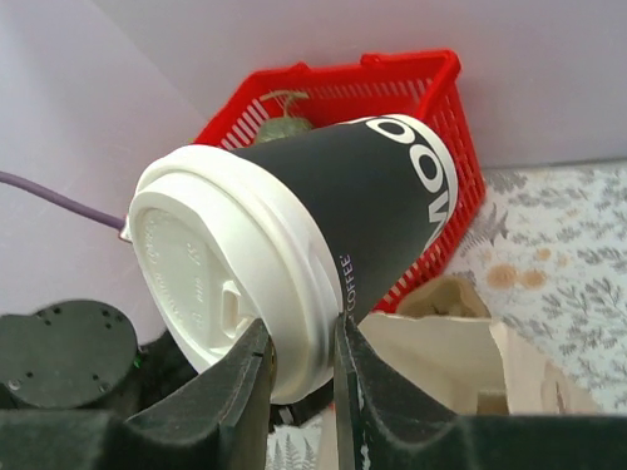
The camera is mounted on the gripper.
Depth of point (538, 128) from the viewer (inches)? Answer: The depth is 27.3 inches.
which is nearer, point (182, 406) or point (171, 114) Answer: That's point (182, 406).
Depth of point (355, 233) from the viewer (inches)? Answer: I'd say 5.8 inches.
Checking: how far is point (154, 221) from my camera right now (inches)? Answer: Roughly 6.0 inches from the viewpoint.
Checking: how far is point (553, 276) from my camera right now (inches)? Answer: Point (553, 276) sits about 24.0 inches away.
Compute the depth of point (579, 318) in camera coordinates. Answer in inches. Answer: 22.1 inches, roughly.
